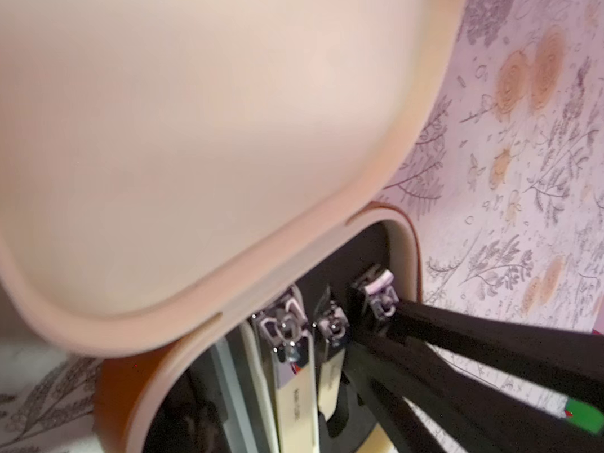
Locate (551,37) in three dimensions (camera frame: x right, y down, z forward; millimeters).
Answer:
(113, -85, 212)

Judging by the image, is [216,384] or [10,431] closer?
[10,431]

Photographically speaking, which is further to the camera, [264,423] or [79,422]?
[264,423]

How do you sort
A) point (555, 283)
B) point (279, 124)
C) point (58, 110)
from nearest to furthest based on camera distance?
point (58, 110)
point (279, 124)
point (555, 283)

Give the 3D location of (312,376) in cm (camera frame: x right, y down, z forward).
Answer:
(0.1, 4.0, 11.7)

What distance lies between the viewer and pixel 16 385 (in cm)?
6.4

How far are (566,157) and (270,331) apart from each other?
0.246 metres

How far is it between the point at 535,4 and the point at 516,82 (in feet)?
0.100

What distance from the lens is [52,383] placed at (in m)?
0.070

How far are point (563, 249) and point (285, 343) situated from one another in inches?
11.58

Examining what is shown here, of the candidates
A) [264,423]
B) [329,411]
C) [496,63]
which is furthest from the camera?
[496,63]

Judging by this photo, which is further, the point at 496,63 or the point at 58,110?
the point at 496,63

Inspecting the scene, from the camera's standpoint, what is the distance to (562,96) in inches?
9.55

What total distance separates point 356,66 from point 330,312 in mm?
70

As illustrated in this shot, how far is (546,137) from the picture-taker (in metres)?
0.243

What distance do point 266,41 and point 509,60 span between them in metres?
0.154

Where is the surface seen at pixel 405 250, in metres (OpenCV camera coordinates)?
(0.033, 0.007, 0.147)

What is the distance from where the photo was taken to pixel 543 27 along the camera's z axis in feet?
0.665

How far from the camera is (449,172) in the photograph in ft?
0.576

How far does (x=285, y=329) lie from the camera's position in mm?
104

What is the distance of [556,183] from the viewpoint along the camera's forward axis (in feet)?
0.907

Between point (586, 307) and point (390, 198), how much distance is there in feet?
1.277

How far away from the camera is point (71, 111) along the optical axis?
4.8cm
